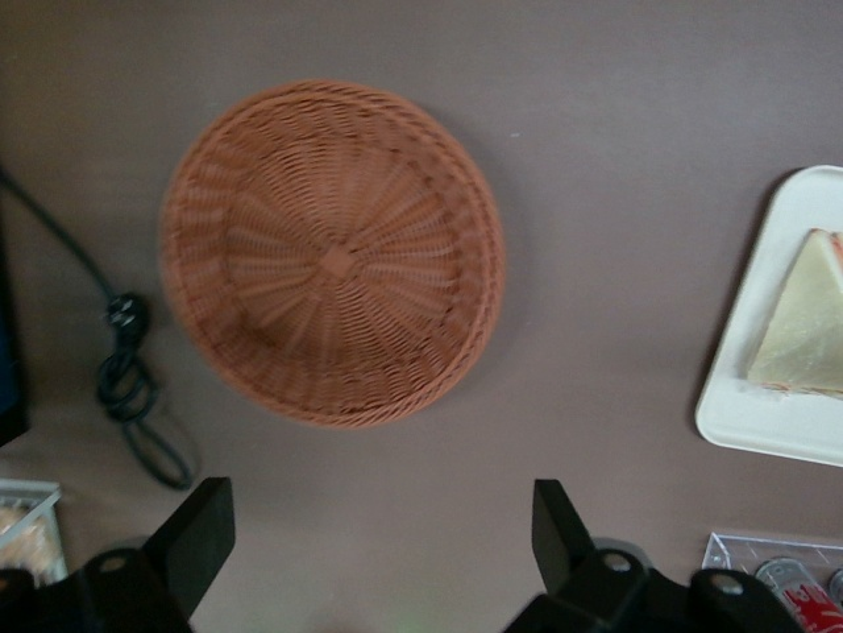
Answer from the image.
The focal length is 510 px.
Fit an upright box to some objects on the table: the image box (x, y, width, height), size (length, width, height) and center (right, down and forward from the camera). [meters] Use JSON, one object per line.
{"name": "brown wicker basket", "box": [162, 80, 342, 347], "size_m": [0.282, 0.278, 0.058], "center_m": [-0.076, -0.047, 0.450]}

